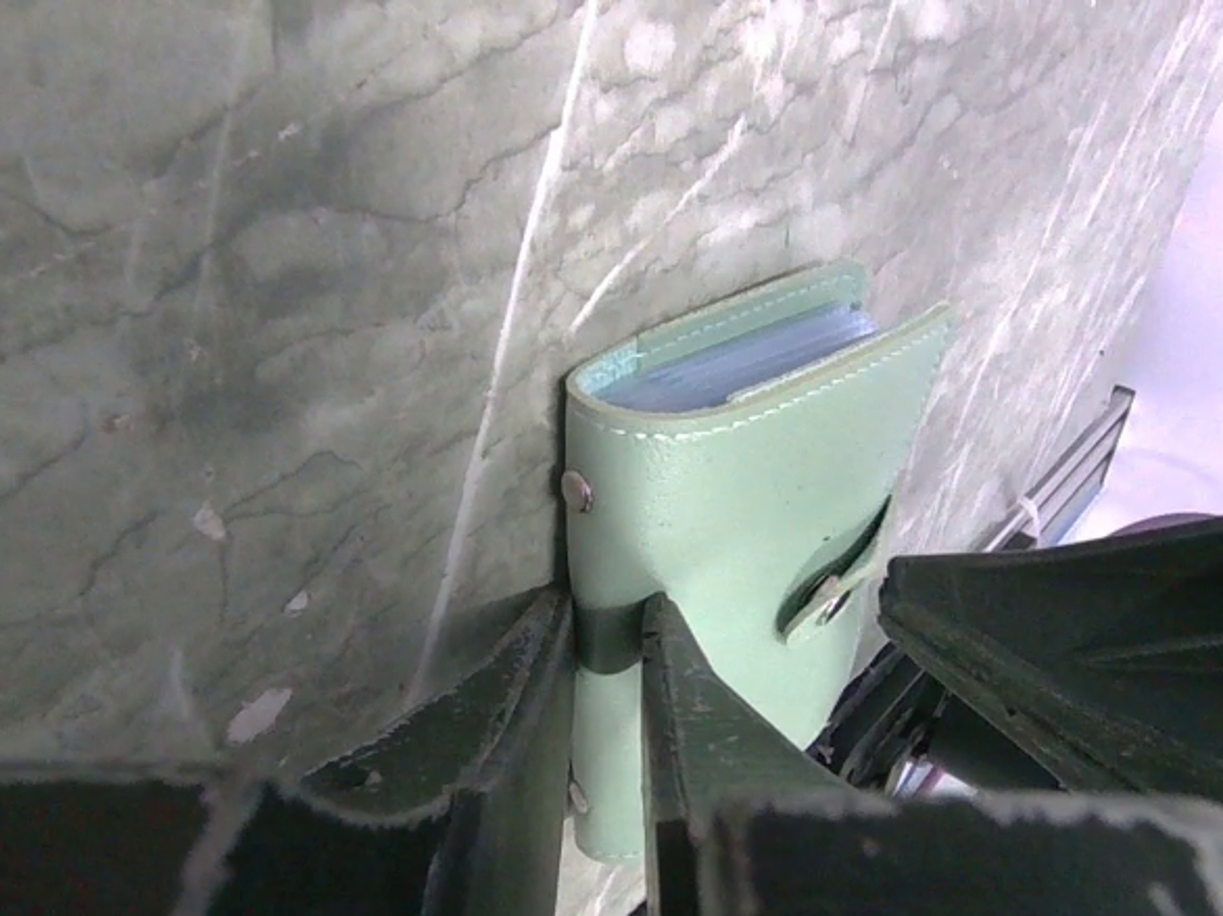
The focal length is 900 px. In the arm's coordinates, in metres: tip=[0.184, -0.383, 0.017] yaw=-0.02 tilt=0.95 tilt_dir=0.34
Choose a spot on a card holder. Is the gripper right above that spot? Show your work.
Card holder: at (729, 489)
Where the gripper would land: (568, 591)
Offset right in the picture ≈ 0.012 m
Offset up in the picture ≈ 0.024 m
Picture right, in the arm's axes = (cos(yaw), sin(yaw)) = (cos(-0.02), sin(-0.02)) = (1.000, -0.020)
Picture up, in the arm's axes = (-sin(yaw), cos(yaw)) = (0.020, 1.000)
Move = offset right × picture right + offset up × picture up = 0.012 × (1.000, -0.020) + 0.024 × (0.020, 1.000) = (0.012, 0.024) m
Target = tip + move = (0.184, -0.383) + (0.012, 0.024) = (0.196, -0.359) m
Length of the move = √(0.012² + 0.024²) = 0.027 m
Lined up (within 0.02 m)? 0.027 ≥ 0.02, so no
